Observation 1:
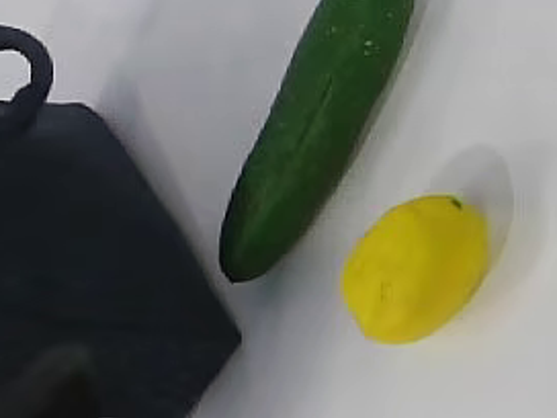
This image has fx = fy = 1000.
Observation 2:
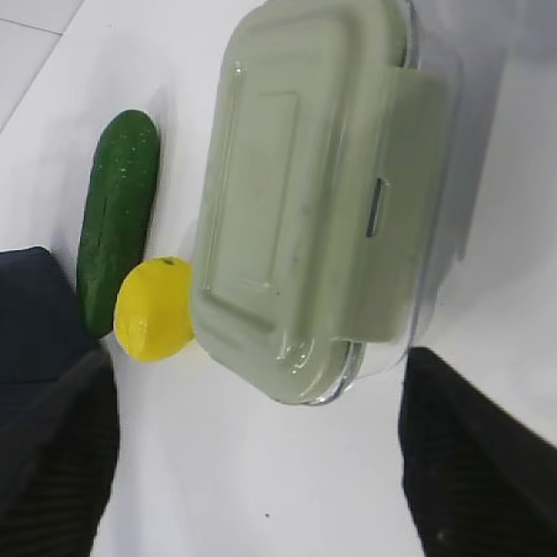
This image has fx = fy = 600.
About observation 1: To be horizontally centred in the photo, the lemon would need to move left.
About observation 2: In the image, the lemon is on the left.
